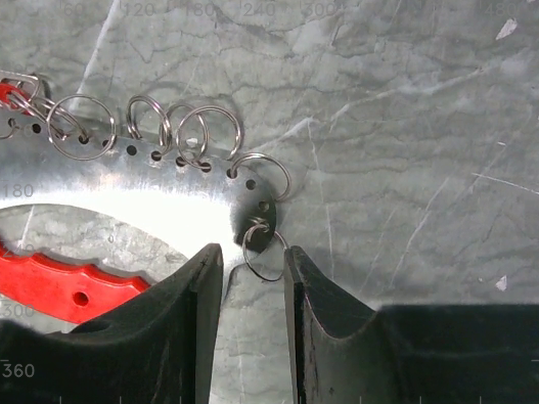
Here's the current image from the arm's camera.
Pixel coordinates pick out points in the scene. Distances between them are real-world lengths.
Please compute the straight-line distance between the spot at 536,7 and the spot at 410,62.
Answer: 0.043 m.
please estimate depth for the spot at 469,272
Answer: 0.158 m.
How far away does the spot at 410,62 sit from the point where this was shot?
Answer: 0.141 m.
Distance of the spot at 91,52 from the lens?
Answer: 0.153 m.
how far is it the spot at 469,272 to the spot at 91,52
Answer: 0.171 m.
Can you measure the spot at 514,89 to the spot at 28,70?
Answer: 0.183 m.
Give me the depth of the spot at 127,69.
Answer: 0.153 m.
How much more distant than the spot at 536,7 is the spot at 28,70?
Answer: 0.025 m.
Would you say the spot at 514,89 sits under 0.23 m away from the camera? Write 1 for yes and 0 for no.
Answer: 1
